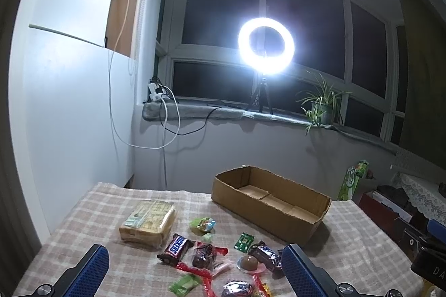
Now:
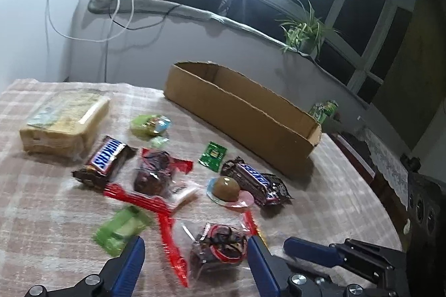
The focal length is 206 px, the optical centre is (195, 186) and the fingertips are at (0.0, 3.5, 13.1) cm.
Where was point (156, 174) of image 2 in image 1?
[204, 257]
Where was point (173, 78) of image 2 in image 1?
[216, 188]
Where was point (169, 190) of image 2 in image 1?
[212, 265]
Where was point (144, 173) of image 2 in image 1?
[198, 256]
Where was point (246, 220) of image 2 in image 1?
[255, 279]
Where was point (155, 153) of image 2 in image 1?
[204, 245]
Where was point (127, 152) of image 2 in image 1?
[189, 243]
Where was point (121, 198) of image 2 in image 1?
[185, 270]
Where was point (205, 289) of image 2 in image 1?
out of view
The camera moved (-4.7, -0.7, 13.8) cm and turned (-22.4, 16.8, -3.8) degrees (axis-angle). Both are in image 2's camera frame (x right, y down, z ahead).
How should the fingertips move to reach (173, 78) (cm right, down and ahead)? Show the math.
Same point in image 1: (216, 188)
Lens distortion: too large to triangulate
Depth ≈ 29.6 cm
Right of the camera ≈ -3.5 cm
Down from the camera ≈ -17.2 cm
From the fingertips = (right, down, depth) - fingertips = (-3.5, -17.2, 29.6) - (0.0, 3.5, 13.1) = (-3.5, -20.7, 16.5) cm
Would the fingertips close on that exact spot? no
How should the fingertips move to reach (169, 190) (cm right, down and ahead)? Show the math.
Same point in image 1: (212, 265)
Lens distortion: small
With the camera's turn undone = (212, 265) rotated by (22.4, -16.8, 3.8) degrees = (149, 180)
Parallax in x = 149 - 169 = -20 px
Pixels from centre = 149 - 195 = -46 px
Depth = (focal length × move right - pixels from centre × move ahead) / parallax = (206 × (-4.7) - (-46) × 13.8) / (-20) = (-968.2 - (-634.8)) / (-20) = -333.4 / (-20) = 16.7 cm
Right of the camera = (x - centre x) × depth / focal length = (169 - 195) × 16.7 / 206 = -2.1 cm
Down from the camera = (y - centre y) × depth / focal length = (190 - 186) × 16.7 / 206 = 0.3 cm
From the fingertips = (right, down, depth) - fingertips = (-2.1, 0.3, 16.7) - (0.0, 3.5, 13.1) = (-2.1, -3.2, 3.6) cm
Would the fingertips close on that exact spot? no
